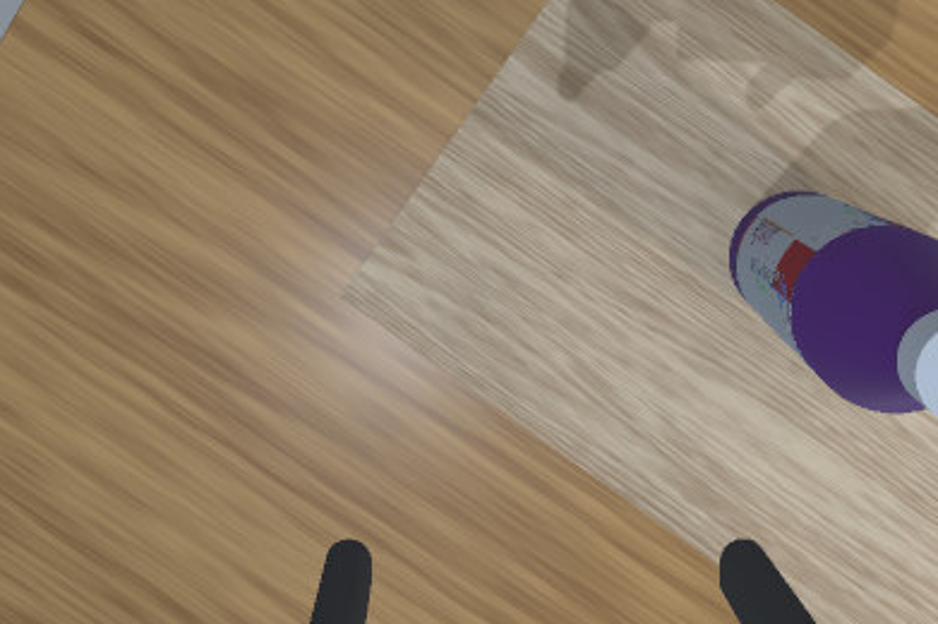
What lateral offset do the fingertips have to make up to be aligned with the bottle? 11.2 cm to the right
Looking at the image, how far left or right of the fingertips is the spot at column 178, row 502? 14.8 cm to the left
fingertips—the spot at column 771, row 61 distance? about 29.6 cm
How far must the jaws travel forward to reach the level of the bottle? about 11.0 cm
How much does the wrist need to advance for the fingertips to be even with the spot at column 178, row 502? about 28.1 cm
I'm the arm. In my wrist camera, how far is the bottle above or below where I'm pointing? 2.2 cm up
